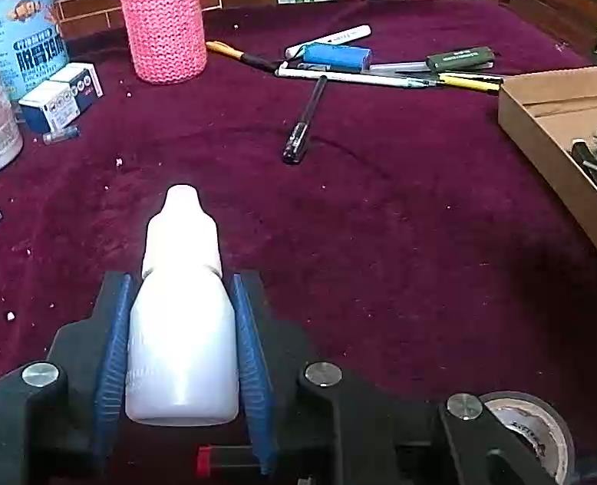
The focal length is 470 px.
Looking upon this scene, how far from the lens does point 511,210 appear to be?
29.0 centimetres

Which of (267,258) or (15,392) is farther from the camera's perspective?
(267,258)

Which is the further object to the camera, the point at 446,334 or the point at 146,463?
the point at 446,334

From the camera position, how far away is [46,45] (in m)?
0.369

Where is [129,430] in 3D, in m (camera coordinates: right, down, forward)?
(-0.068, 0.085, 0.188)

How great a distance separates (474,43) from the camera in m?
0.499

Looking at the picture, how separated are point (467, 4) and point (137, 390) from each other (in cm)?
70.0

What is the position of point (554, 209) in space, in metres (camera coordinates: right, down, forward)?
(0.176, -0.014, 0.289)

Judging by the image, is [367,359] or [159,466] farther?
[367,359]

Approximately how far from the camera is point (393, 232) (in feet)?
0.923

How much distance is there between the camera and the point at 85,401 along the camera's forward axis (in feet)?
0.244

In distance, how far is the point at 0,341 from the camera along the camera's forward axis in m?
0.214

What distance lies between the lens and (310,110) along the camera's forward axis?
14.79 inches

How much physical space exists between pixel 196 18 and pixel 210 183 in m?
0.204

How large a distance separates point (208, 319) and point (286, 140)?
270mm

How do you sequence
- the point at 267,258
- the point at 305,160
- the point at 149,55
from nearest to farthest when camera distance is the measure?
the point at 267,258
the point at 305,160
the point at 149,55

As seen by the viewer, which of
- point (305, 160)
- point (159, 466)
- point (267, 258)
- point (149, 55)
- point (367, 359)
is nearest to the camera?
point (159, 466)

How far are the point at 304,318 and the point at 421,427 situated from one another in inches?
6.19

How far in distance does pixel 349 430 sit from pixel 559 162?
10.92 inches

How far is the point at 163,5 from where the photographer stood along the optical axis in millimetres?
381

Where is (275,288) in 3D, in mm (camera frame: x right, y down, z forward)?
(-11, 25, 251)

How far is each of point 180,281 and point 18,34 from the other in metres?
0.373

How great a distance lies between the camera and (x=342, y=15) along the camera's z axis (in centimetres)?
55.9
